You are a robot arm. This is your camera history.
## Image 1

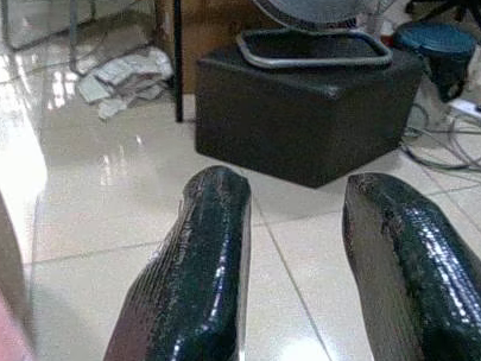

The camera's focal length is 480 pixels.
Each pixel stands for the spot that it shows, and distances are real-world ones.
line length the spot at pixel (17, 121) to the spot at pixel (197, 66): 59 cm
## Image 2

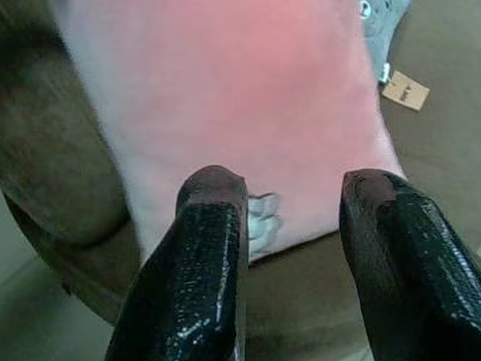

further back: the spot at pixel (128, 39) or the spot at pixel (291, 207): the spot at pixel (291, 207)
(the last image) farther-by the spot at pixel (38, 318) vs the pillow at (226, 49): 55 cm
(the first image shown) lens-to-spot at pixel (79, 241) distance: 107 cm
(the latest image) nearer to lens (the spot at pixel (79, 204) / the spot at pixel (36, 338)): the spot at pixel (79, 204)
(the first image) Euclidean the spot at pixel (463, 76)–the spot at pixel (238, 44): 70 cm
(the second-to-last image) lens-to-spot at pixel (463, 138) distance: 146 cm
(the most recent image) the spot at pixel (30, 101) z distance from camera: 40 cm
